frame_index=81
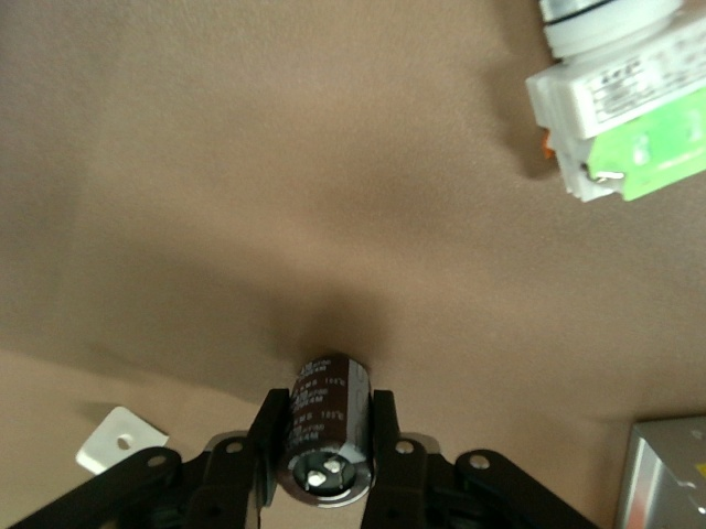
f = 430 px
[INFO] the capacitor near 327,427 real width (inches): 1.0
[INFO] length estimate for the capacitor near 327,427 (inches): 1.9
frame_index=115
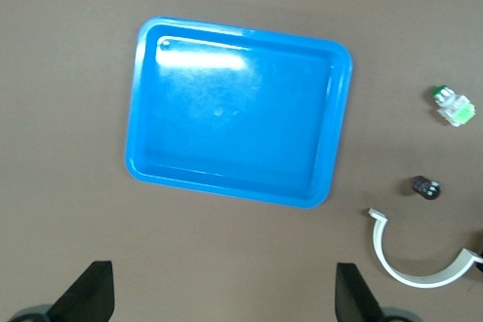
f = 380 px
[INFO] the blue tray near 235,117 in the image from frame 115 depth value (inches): 24.4
